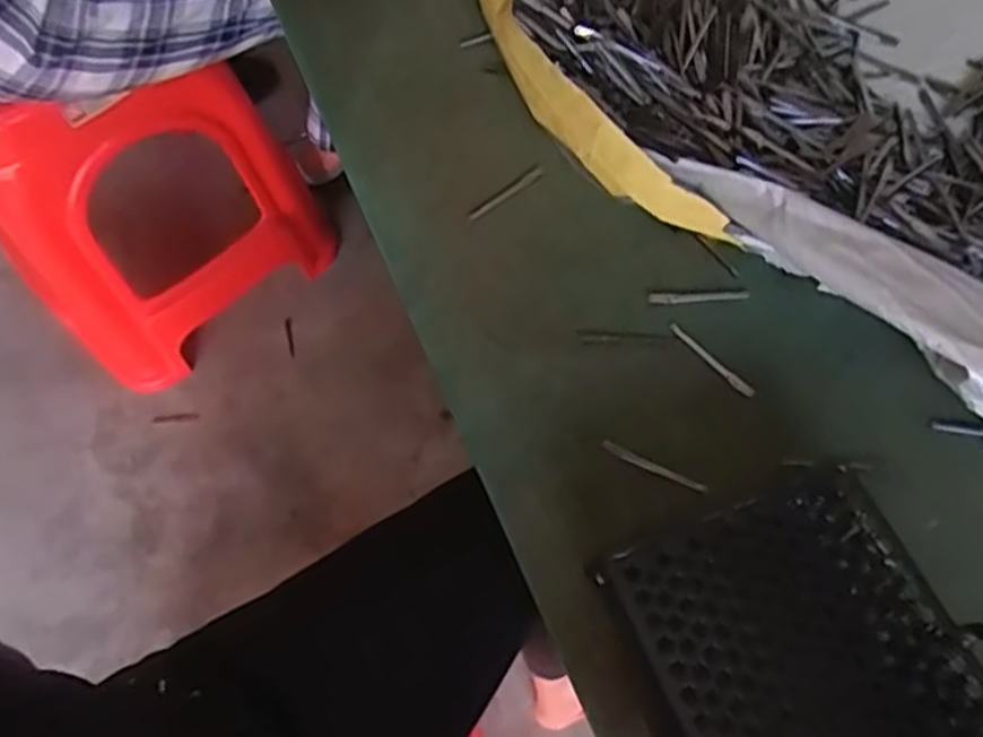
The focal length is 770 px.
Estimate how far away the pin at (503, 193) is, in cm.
56.2
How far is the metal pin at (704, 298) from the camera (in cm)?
51.1
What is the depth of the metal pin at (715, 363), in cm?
49.6
